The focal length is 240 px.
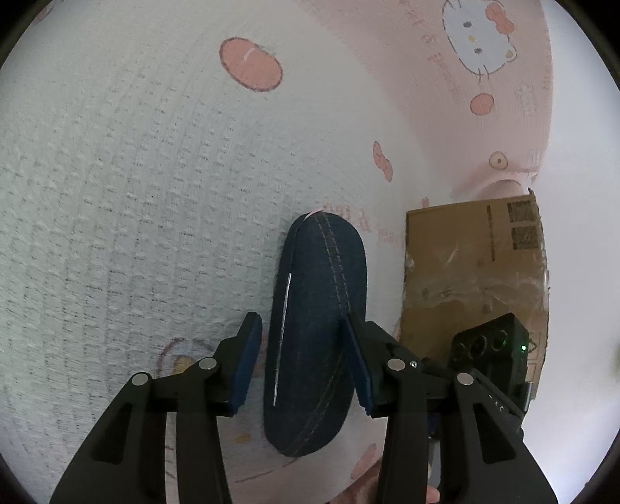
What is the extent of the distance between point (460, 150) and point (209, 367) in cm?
56.4

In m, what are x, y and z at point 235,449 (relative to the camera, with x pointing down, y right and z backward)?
(0.115, -0.042, -0.104)

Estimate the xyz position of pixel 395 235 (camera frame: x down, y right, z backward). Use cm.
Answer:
(-2.7, 10.8, -27.4)

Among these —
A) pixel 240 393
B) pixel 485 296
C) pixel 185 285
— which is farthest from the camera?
pixel 485 296

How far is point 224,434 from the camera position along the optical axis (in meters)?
0.10

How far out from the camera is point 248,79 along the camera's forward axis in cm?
11.8

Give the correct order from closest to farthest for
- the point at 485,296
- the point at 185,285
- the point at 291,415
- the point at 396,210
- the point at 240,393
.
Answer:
the point at 240,393 → the point at 185,285 → the point at 291,415 → the point at 485,296 → the point at 396,210

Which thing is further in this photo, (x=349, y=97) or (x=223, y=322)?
(x=349, y=97)

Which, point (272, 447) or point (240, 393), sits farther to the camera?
point (272, 447)

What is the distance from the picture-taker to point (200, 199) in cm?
10.2

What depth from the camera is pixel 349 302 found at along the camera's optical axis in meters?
0.15

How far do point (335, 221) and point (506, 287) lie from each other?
0.704 ft

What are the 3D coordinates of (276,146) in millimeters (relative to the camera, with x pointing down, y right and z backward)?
(-71, -19, -138)

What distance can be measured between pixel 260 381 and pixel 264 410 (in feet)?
0.07

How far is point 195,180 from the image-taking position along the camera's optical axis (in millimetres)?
100

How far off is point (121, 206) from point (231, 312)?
7.3cm

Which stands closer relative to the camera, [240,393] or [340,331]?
[240,393]

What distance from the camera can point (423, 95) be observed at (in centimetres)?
29.8

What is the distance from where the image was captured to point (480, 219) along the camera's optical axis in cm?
23.1

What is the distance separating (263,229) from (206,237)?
3.6 cm

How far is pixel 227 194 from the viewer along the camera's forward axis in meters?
0.11

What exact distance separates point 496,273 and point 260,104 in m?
0.28

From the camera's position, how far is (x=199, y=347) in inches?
3.89
